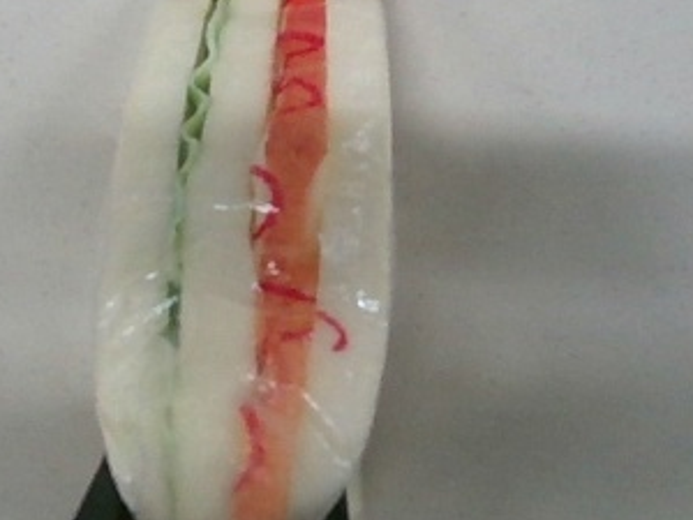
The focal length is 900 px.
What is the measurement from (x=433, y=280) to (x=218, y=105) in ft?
0.287

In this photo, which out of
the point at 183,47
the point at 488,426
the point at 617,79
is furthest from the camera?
the point at 488,426

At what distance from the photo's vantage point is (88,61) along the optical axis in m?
0.198

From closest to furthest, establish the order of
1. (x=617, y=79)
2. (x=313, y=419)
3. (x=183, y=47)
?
(x=313, y=419) → (x=183, y=47) → (x=617, y=79)

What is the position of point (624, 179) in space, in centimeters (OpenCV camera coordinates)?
(6.4, -1.9, 20.9)

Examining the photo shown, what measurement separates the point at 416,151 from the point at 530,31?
3.6 cm

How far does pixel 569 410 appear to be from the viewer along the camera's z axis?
225 millimetres

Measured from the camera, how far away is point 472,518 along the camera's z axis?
0.766 ft

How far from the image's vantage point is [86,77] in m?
0.199

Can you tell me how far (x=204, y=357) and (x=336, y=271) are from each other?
2.3 cm

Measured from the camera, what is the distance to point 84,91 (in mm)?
200

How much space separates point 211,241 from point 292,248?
0.012m

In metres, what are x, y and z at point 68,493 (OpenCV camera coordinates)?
(-0.071, 0.060, 0.229)

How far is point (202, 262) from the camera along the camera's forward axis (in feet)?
0.443

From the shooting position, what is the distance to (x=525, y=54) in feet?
0.656

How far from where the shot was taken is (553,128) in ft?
0.672

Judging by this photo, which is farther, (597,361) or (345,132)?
(597,361)

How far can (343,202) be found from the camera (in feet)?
0.451

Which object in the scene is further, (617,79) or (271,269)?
(617,79)

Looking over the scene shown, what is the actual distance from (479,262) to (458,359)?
0.98 inches

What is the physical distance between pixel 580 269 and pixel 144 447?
0.399 ft

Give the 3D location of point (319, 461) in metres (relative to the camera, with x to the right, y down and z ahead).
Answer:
(-0.004, 0.029, 0.132)

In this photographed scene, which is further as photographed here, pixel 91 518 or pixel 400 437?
pixel 400 437
